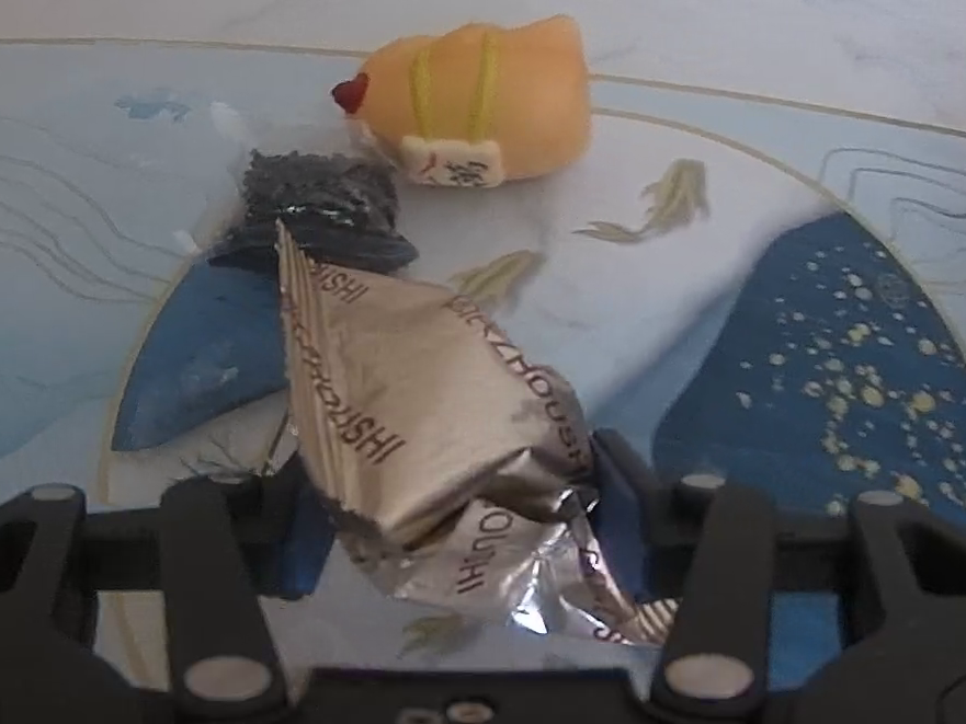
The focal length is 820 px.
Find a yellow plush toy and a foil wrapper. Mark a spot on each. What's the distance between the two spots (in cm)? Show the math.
Yellow plush toy: pixel (480, 105), depth: about 22.4 cm
Foil wrapper: pixel (450, 461), depth: about 11.2 cm
Difference in the image plane: about 7.0 cm
Depth difference = 22.4 - 11.2 = 11.2 cm
Total distance = sqrt(difference in the image plane^2 + depth difference^2) = sqrt(7.0^2 + 11.2^2) = 13.2 cm
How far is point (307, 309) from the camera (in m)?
0.136
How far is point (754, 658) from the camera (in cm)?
5.8
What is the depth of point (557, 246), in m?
0.241
